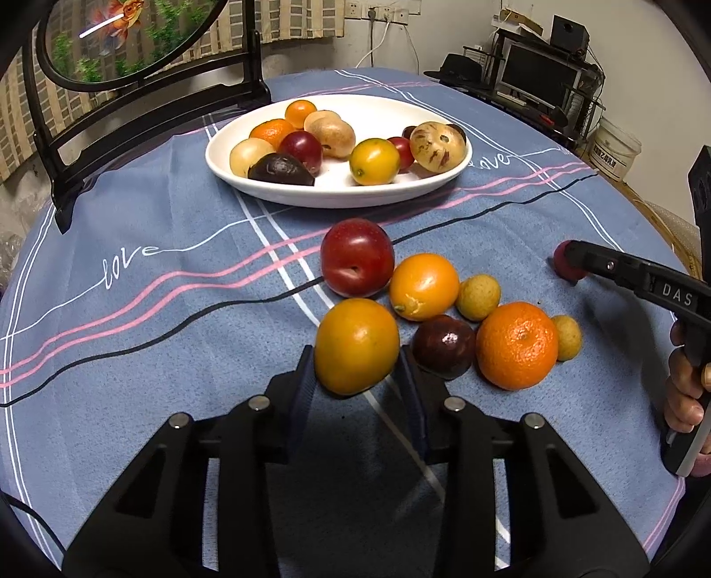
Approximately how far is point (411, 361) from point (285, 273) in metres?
0.09

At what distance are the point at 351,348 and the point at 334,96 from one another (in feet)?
1.12

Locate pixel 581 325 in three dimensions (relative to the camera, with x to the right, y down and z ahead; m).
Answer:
(0.160, 0.031, 0.142)

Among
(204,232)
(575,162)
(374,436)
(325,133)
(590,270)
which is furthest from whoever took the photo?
(575,162)

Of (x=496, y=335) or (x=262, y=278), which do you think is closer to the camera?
(x=496, y=335)

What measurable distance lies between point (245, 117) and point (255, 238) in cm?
19.4

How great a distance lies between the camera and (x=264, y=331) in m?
0.13

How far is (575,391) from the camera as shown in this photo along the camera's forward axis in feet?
0.38

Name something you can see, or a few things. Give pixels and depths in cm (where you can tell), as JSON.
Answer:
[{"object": "tangerine", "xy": [517, 345], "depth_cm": 10.8}, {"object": "red plum", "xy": [357, 257], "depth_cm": 13.1}, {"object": "yellow-orange fruit", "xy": [357, 346], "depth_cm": 10.3}, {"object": "white bucket", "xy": [615, 149]}, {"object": "dark plum", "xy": [442, 346], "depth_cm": 11.6}, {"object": "white oval plate", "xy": [285, 187], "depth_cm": 15.5}]

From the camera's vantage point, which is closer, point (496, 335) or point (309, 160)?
point (496, 335)

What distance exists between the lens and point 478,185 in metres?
0.23

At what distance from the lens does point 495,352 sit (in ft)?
0.37

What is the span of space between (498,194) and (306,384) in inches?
9.28

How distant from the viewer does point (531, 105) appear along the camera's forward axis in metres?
1.01

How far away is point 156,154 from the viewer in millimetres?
266

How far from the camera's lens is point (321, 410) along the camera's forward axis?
0.378 ft

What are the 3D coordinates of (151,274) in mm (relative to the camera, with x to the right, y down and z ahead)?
(-135, -5, 144)

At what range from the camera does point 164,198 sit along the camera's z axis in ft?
0.66
